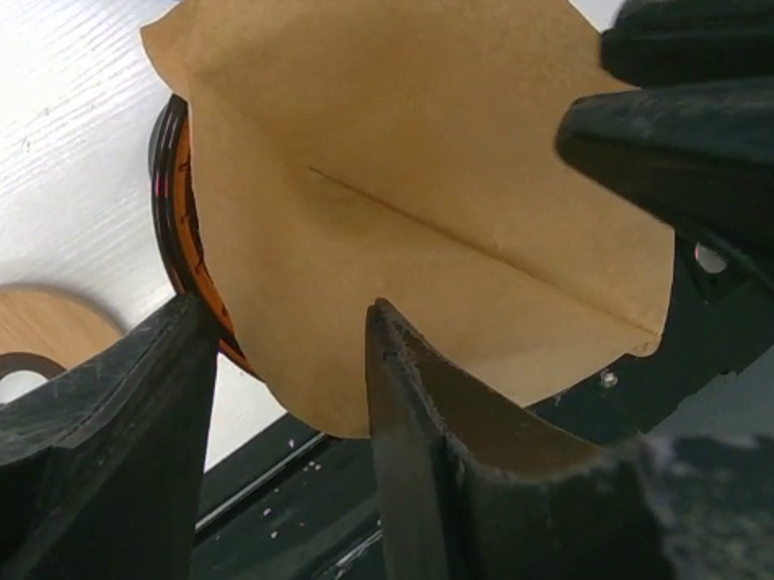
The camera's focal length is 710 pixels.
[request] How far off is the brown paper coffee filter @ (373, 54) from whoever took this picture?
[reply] 14.3 centimeters
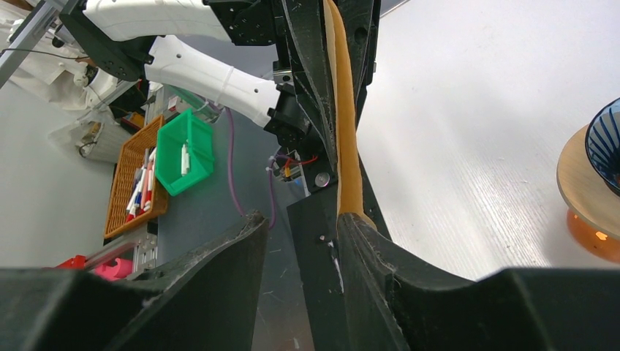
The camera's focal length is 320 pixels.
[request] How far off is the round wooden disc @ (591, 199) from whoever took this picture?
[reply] 26.2 centimeters
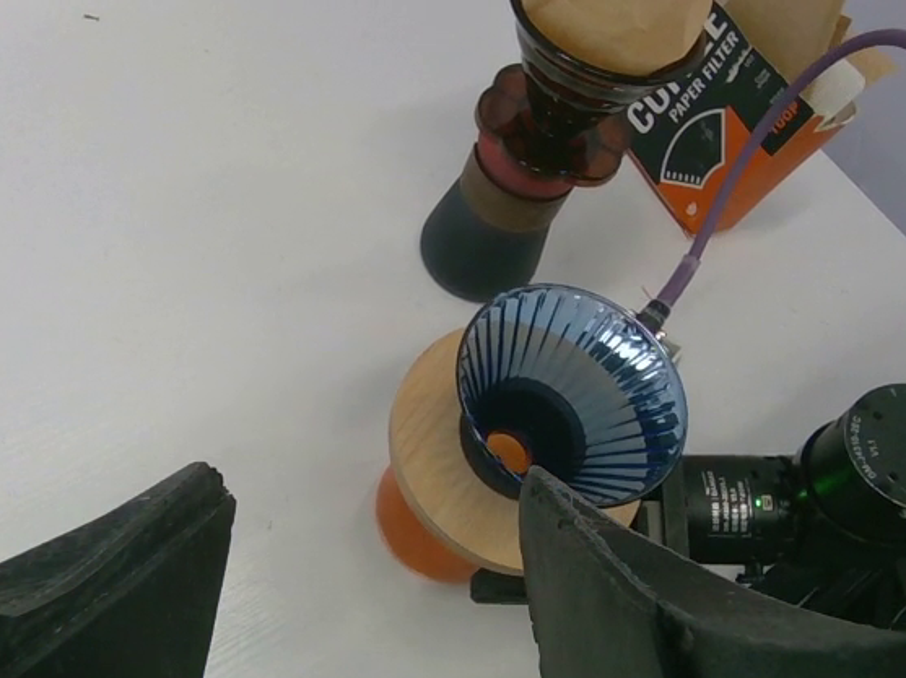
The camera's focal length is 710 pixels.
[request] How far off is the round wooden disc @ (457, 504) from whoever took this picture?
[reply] 29.6 centimeters
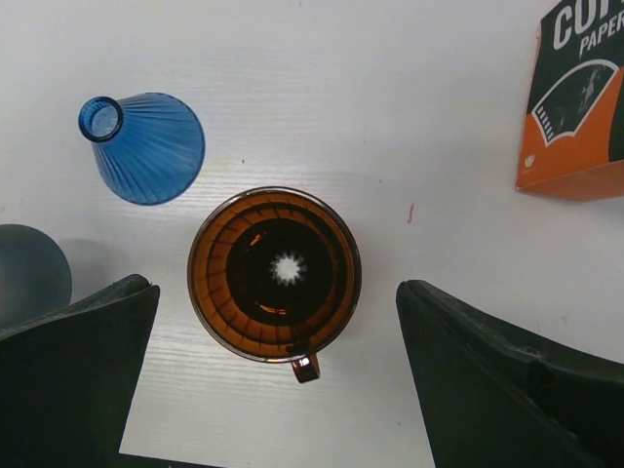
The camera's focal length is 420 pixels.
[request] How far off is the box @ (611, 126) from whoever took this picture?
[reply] 22.4 centimeters
